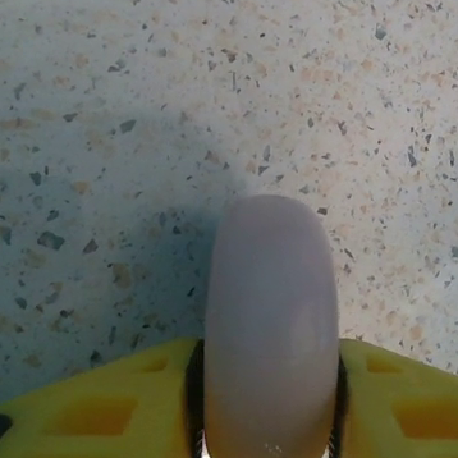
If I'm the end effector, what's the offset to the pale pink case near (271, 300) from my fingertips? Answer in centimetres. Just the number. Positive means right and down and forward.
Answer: (0.1, -2.1, -0.7)
